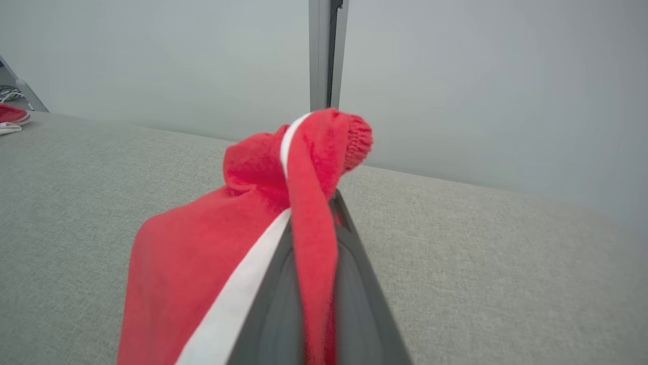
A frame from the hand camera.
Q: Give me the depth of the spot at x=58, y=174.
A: 264 millimeters.
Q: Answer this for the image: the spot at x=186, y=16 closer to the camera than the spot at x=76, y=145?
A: no
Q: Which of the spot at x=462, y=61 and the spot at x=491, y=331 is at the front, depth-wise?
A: The spot at x=491, y=331 sits closer.
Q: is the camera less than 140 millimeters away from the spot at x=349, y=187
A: no
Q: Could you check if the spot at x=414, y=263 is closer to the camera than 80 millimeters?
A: no
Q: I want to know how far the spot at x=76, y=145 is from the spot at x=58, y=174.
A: My estimate is 67 millimeters.
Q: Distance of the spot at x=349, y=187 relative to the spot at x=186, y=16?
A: 474 millimeters or so.
